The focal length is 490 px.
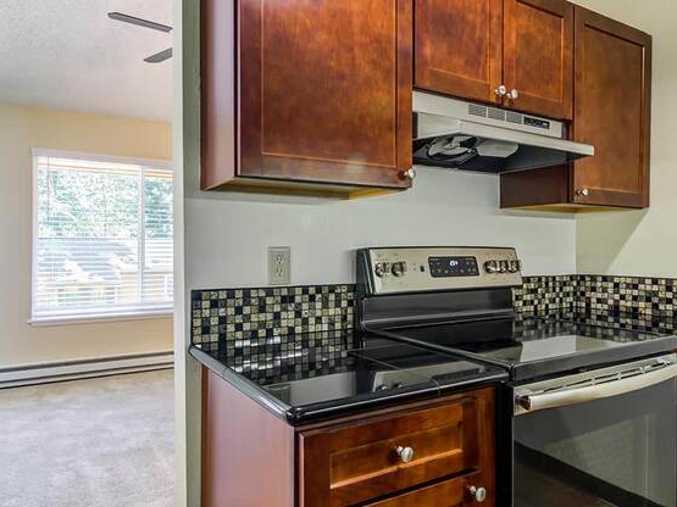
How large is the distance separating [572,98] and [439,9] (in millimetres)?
660

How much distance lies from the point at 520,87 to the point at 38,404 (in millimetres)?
3751

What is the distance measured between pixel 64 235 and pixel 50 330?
842 mm

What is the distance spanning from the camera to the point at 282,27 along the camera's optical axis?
123 centimetres

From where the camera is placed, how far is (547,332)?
1.70 metres

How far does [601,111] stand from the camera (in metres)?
1.95

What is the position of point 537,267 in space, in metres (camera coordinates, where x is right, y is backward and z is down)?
(0.90, -2.26, 0.06)

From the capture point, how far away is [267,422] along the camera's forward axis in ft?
3.29

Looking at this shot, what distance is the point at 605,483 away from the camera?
1417 mm

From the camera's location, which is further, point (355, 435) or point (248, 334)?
point (248, 334)

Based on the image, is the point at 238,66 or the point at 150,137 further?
the point at 150,137

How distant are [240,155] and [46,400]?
11.1 feet

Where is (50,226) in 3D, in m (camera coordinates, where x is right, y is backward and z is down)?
(-2.53, -4.20, -0.24)

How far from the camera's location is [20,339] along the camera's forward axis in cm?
406

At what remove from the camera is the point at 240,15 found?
3.86 feet

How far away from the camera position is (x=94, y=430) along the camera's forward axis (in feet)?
9.84

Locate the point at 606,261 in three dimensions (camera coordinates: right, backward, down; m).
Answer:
(1.23, -2.32, 0.04)

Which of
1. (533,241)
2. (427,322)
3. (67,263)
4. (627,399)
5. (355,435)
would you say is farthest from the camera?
(67,263)

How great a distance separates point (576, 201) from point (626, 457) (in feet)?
2.97

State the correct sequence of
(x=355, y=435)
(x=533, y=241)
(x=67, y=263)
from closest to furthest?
(x=355, y=435) → (x=533, y=241) → (x=67, y=263)

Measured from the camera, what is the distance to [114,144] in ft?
14.6

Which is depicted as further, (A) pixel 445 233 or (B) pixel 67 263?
(B) pixel 67 263

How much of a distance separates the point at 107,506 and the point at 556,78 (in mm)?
2524
